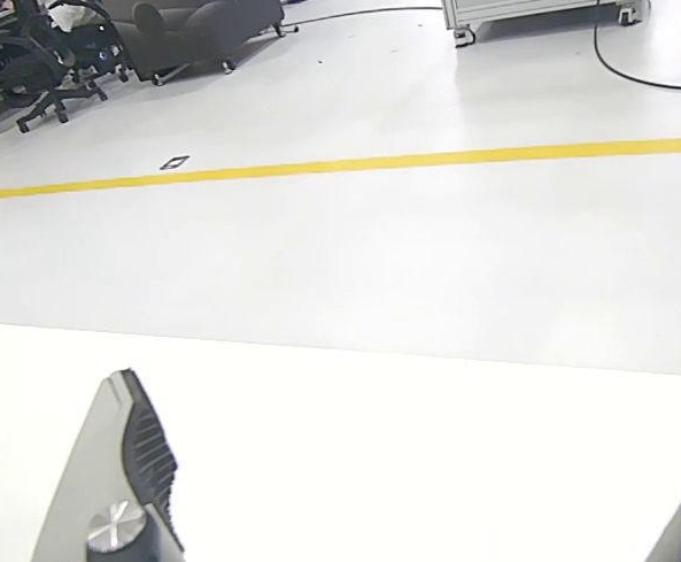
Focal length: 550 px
Query: How far does pixel (226, 40) sit from the glossy floor at (534, 268)? Round it.
Result: 8 feet
Query: How far off is the glossy floor at (534, 268) from whoever took this picture? Round it.
Result: 5 feet
Query: Does pixel (164, 553) appear closer to the camera than pixel (381, 203) in this picture? True or false?
Result: true
Query: Estimate the distance from the camera to pixel (317, 138). Round it.
Result: 8 feet
Query: Estimate depth: pixel (226, 40). Round it.
Result: 10 feet
Query: Answer this for the image: pixel (416, 491) closer to the camera than pixel (417, 22)? True or false?
Result: true
Query: depth from camera for pixel (349, 245)
Round it.
Result: 6 feet
